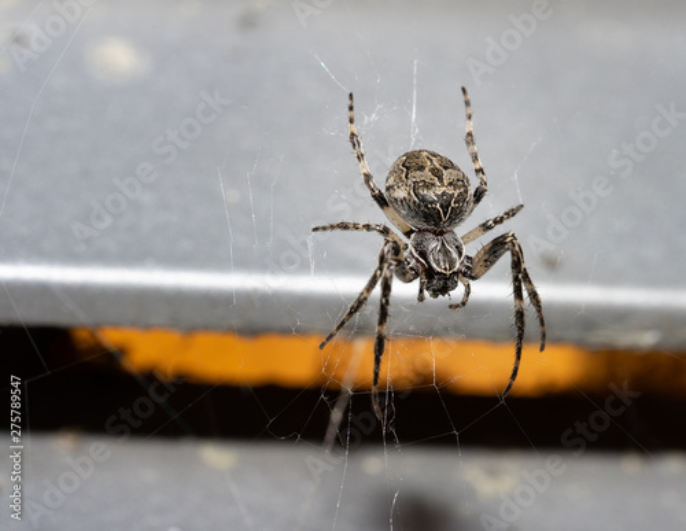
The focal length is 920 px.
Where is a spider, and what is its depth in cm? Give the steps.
Location: (434, 238)
Endpoints: (351, 95), (502, 399)
Size in the image = √((502 − 351)² + (399 − 95)²) = 339 px
True size ≈ 2.8 cm
Depth = focal length × true size / size in the image = 920 × 2.8 / 339 = 7.6 cm
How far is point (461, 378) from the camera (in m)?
0.093
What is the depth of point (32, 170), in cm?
7.7
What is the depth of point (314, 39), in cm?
8.6
